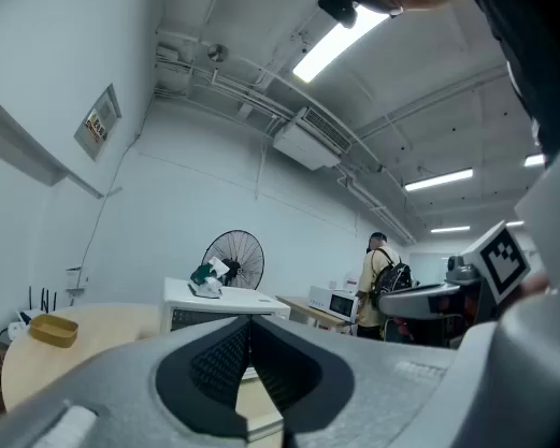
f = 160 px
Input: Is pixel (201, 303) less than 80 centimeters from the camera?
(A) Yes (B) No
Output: A
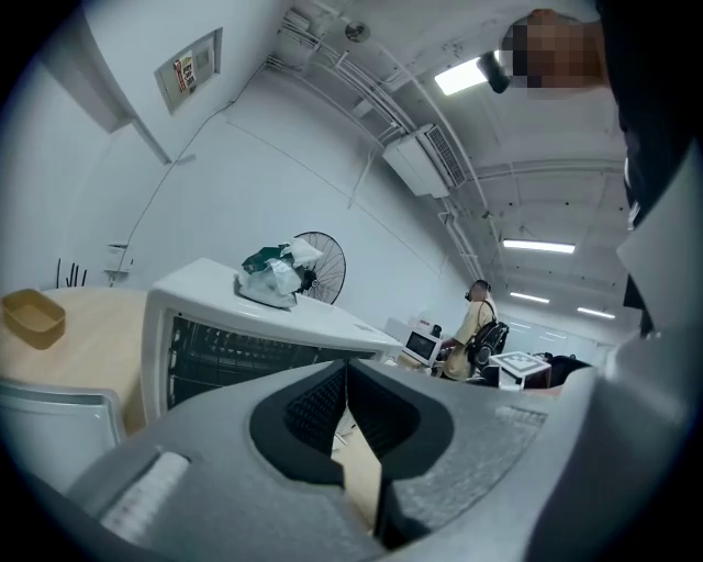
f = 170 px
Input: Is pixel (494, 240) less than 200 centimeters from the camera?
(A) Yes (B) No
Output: B
